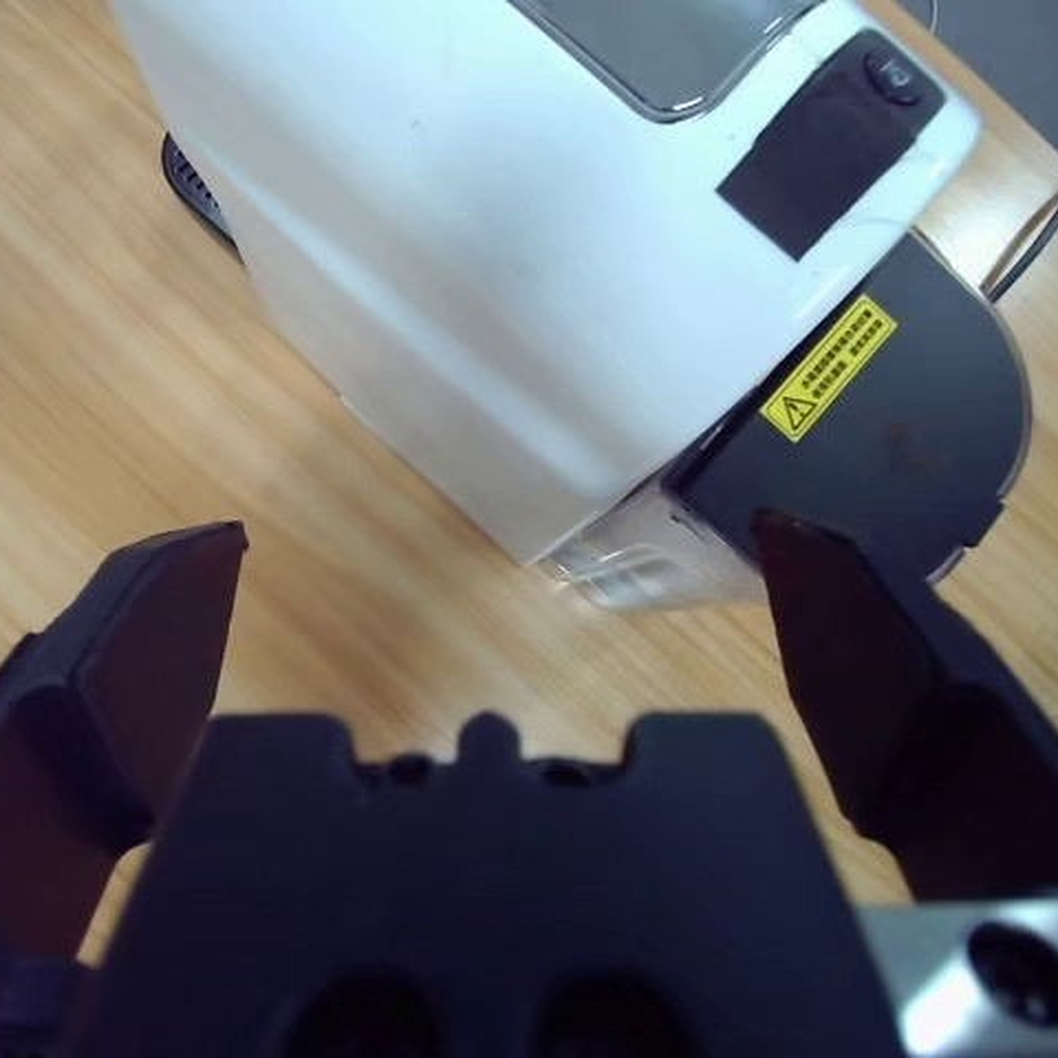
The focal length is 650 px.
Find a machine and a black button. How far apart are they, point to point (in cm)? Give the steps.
Machine: at (587, 243), depth: about 12.6 cm
Black button: at (891, 76), depth: about 11.4 cm
Difference in the image plane: about 5.9 cm
Depth difference = 12.6 - 11.4 = 1.2 cm
Distance = sqrt(difference in the image plane^2 + depth difference^2) = sqrt(5.9^2 + 1.2^2) = 6.0 cm
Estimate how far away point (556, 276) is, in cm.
13.4
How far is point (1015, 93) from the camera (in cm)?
133.0
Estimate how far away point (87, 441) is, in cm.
30.8
